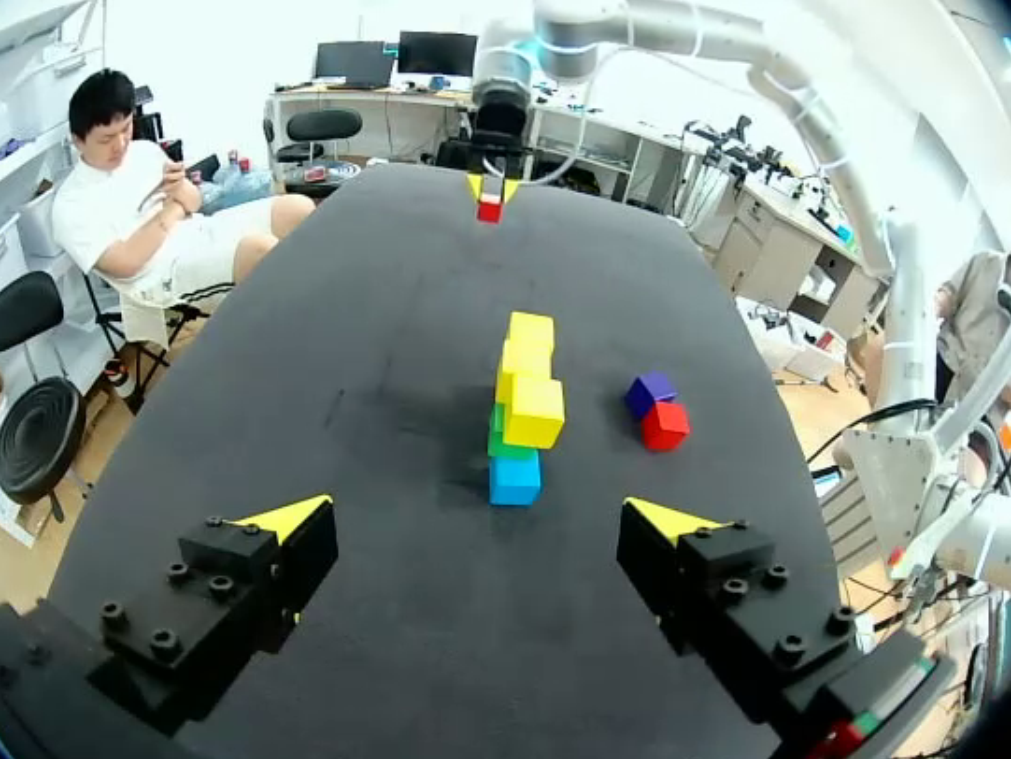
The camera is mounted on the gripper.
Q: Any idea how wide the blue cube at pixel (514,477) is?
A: 3.4 cm
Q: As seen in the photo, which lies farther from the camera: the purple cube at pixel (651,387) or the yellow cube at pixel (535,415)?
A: The purple cube
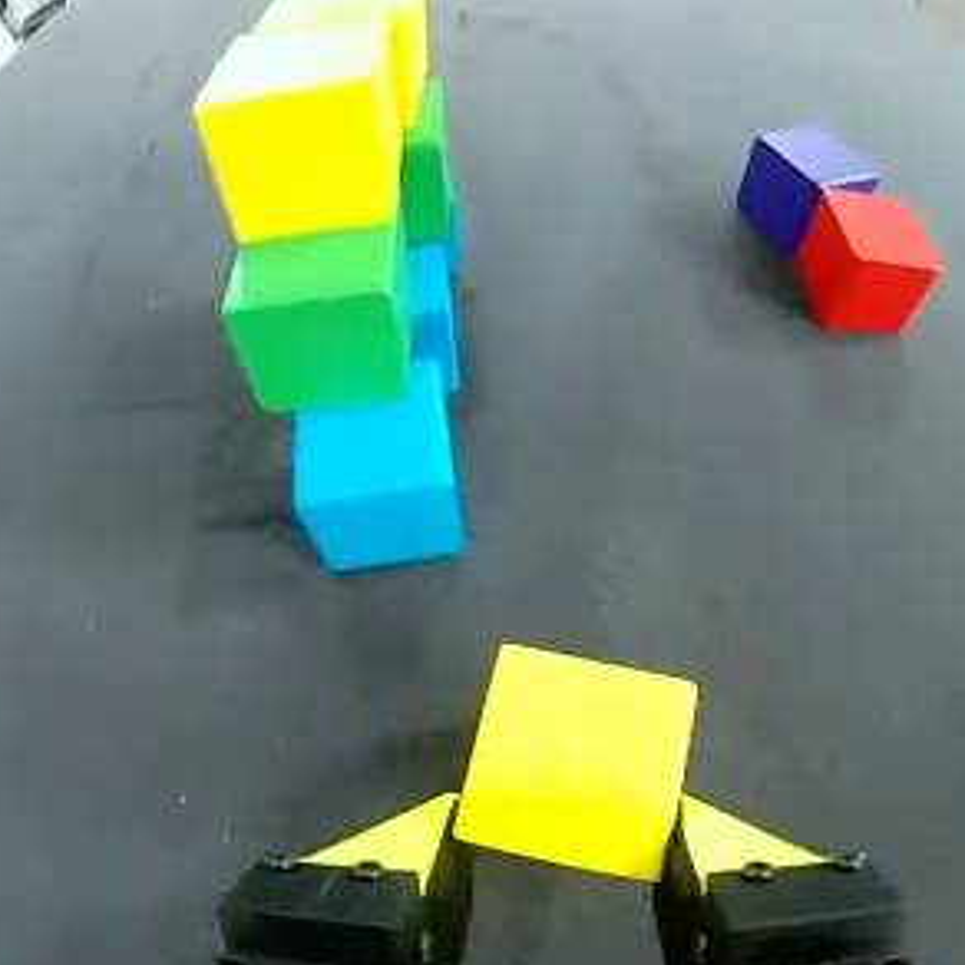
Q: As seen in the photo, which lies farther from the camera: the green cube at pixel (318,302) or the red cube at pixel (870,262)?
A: The red cube
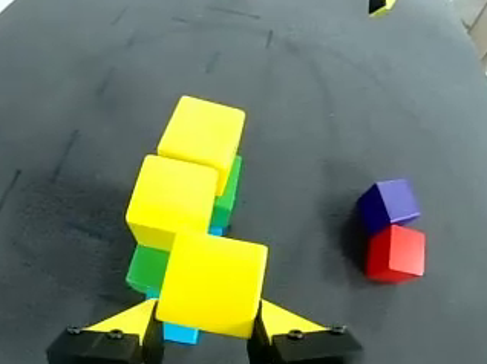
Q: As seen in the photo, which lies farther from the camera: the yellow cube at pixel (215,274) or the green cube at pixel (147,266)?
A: The green cube
